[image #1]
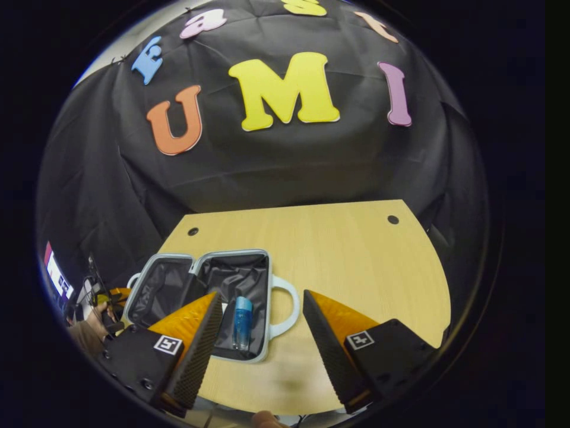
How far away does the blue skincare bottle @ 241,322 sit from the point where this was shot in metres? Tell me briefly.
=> 0.332 metres from the camera.
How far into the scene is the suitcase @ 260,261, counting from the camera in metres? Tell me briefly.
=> The camera is 0.493 metres from the suitcase @ 260,261.
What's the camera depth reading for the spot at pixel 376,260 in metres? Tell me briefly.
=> Depth: 0.487 metres.
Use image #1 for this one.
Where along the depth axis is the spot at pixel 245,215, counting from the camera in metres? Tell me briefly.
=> Its depth is about 0.784 metres.
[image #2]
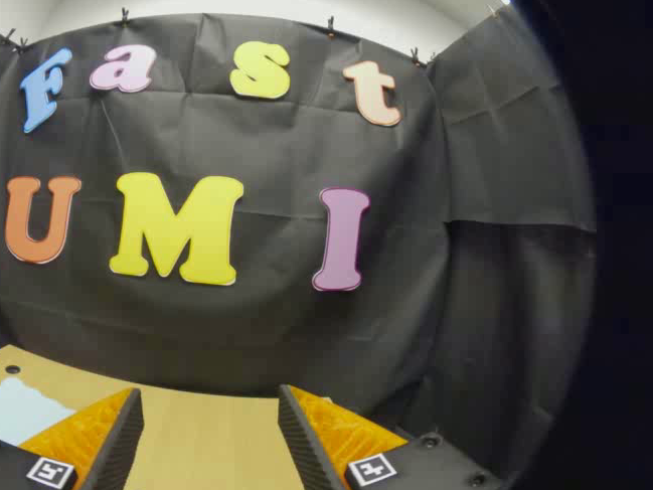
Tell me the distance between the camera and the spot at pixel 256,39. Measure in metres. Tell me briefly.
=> Estimated at 0.850 metres.
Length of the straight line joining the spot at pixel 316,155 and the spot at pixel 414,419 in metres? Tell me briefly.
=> That's roughly 1.027 metres.
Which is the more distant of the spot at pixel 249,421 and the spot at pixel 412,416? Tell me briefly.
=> My answer is the spot at pixel 412,416.
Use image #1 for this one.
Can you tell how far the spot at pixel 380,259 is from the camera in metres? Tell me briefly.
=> Roughly 0.487 metres.
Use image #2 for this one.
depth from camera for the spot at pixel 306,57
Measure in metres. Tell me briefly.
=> 0.905 metres or so.
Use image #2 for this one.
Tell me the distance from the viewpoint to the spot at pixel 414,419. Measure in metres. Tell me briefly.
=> Its depth is about 0.940 metres.
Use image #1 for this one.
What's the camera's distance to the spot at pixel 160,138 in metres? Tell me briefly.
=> That's 0.632 metres.
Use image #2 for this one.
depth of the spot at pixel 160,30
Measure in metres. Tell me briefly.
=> About 0.747 metres.
